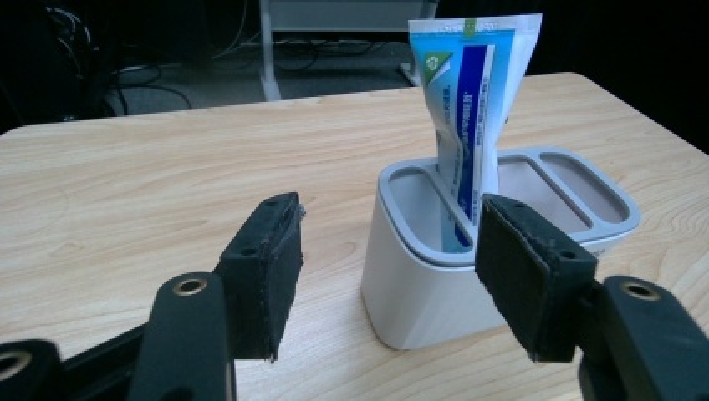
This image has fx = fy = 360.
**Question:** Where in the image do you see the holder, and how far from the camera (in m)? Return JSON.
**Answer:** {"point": [435, 283], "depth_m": 0.182}

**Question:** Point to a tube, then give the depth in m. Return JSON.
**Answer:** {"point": [474, 107], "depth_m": 0.166}

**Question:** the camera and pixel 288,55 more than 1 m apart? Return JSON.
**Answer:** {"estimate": true}

